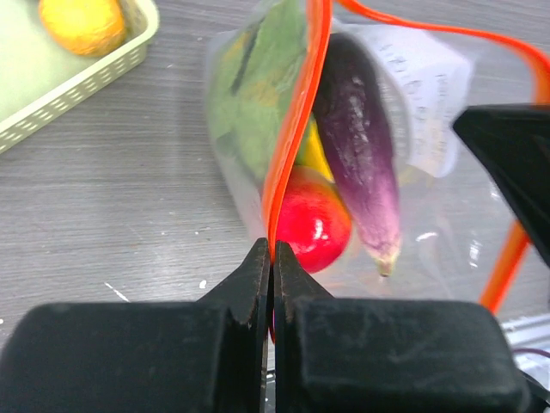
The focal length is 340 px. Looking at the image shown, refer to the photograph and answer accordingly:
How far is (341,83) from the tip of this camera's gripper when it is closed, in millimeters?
102

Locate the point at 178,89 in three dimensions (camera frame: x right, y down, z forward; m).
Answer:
(-0.099, -0.121, 0.341)

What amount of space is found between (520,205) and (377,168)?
0.074 metres

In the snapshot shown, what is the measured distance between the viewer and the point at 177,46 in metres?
0.337

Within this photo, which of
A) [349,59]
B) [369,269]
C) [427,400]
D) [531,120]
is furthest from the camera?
[369,269]

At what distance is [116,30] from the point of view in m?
0.275

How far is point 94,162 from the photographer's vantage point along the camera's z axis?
0.322 meters

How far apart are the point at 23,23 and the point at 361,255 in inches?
16.67

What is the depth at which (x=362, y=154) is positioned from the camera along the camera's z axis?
0.646 feet

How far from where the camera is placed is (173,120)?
0.342 metres

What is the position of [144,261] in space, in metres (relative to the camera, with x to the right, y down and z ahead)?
(-0.134, 0.055, 0.346)

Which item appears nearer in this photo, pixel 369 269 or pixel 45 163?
pixel 45 163

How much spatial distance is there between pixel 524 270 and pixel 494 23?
0.386m

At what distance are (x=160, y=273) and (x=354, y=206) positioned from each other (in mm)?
233

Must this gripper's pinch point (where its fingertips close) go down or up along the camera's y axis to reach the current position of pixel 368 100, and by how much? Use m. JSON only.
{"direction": "up", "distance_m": 0.077}

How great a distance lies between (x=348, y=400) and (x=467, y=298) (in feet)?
1.895

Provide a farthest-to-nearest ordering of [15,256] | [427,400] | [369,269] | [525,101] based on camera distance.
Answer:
[525,101]
[369,269]
[15,256]
[427,400]

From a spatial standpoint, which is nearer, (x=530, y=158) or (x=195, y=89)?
(x=530, y=158)

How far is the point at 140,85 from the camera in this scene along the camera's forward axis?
12.94 inches

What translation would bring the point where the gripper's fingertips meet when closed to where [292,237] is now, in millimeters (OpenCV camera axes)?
(13, 1, 59)

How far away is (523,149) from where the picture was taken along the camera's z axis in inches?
5.42

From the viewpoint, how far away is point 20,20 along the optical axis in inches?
11.38

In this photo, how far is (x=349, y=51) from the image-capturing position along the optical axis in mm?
183

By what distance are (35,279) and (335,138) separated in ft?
1.001

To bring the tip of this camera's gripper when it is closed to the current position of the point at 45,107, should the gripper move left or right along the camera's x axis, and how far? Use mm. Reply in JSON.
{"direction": "left", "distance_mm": 173}

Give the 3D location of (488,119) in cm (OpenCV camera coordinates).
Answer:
(9.3, -3.9, 14.6)

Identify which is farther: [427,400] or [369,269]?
[369,269]
